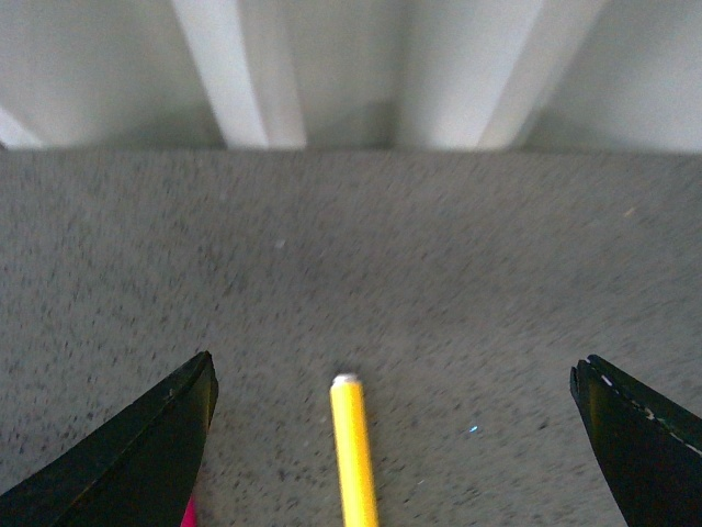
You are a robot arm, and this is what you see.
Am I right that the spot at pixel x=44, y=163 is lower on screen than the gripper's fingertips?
No.

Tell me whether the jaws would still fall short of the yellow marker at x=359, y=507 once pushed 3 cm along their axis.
yes

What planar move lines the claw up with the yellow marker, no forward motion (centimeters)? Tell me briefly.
Correction is 0.4 cm to the left and 13.5 cm down.

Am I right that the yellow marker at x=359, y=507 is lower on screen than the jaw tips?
Yes.

